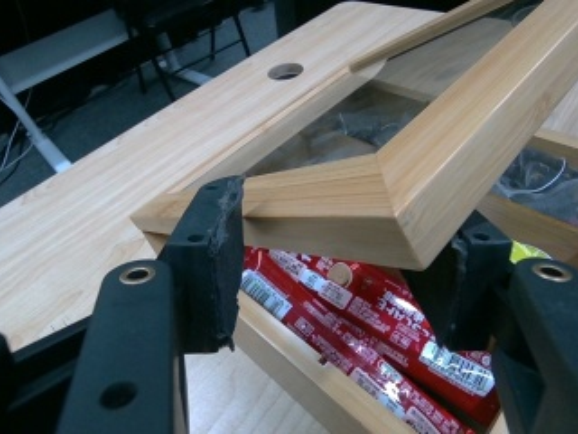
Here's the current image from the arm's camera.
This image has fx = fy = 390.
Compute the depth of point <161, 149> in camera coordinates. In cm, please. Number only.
45.6
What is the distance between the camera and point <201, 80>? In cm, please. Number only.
199.9
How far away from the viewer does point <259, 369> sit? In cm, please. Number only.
25.6
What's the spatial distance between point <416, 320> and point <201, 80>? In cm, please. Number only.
201.3
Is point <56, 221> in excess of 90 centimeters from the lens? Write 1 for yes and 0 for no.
0
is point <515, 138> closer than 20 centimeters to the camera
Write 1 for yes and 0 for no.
1
